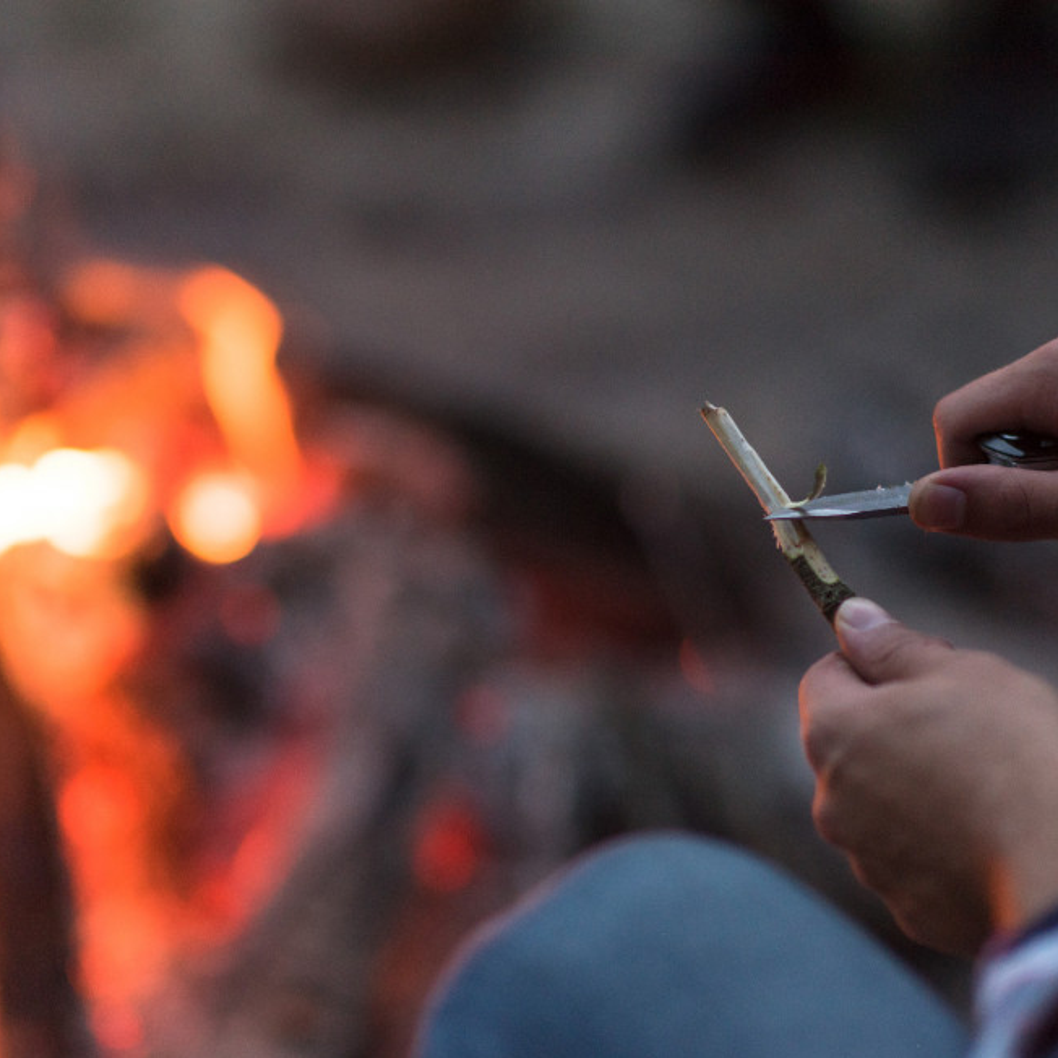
Q1. Depth comparison between the burning log seen at x=28, y=898 and the surface at x=474, y=815: which is farther?
A: the surface at x=474, y=815 B: the burning log seen at x=28, y=898
A1. A

Q2. Tell me how far into the scene the wooden stick seen at x=774, y=503 sits, measured from the camera.
A: 92.3 cm B: 50.2 cm
A2. B

Q3. Report the depth value at the surface at x=177, y=649.
A: 126.8 cm B: 68.9 cm C: 233.4 cm
A3. A

Q4. How far from the burning log seen at x=28, y=898 is the surface at x=367, y=830?
A: 27.2 cm B: 49.5 cm
A4. A

Q5. Please report the distance between the lens and the surface at x=367, y=830.
A: 217.2 cm B: 113.5 cm C: 415.6 cm D: 795.3 cm
A5. B

